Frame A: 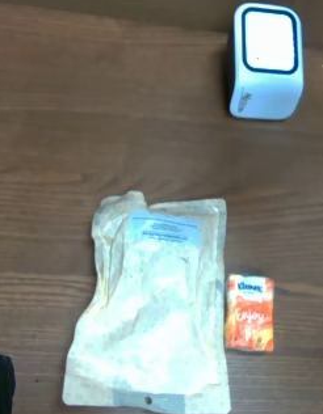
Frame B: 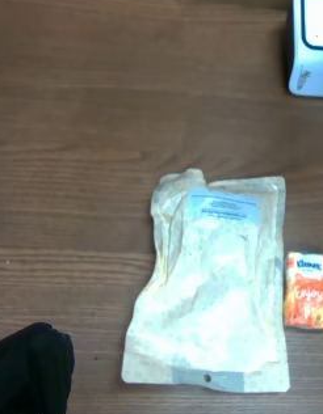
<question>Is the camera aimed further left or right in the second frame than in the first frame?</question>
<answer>left</answer>
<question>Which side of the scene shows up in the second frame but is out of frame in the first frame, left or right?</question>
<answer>left</answer>
